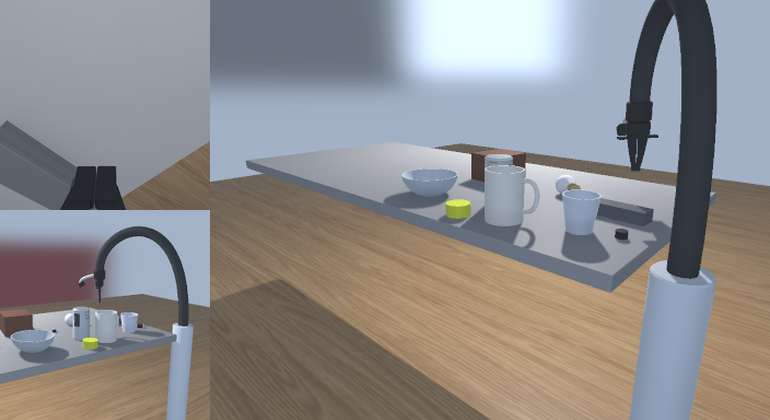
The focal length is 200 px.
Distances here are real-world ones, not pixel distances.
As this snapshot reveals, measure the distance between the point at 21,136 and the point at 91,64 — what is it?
0.097m

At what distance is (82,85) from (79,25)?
0.048 metres

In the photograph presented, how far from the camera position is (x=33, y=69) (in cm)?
16.9

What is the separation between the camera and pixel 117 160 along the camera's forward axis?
226 millimetres

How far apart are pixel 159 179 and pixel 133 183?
1.292m

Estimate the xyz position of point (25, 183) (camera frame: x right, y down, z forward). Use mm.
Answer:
(-76, 76, 199)

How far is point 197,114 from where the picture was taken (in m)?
0.196

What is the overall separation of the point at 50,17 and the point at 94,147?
0.130m

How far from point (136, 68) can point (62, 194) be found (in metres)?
0.145

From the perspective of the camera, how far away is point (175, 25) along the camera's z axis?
0.153 metres

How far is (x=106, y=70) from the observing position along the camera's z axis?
171 mm

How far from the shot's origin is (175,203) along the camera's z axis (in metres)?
1.564

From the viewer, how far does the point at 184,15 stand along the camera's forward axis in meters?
0.149

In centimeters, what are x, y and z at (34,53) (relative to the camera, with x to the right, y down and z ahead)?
(-5.5, -4.1, 16.2)

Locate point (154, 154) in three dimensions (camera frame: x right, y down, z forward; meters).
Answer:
(0.055, 0.054, 0.222)

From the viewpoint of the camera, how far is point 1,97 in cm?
18.2

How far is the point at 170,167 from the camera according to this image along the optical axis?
4.451 feet
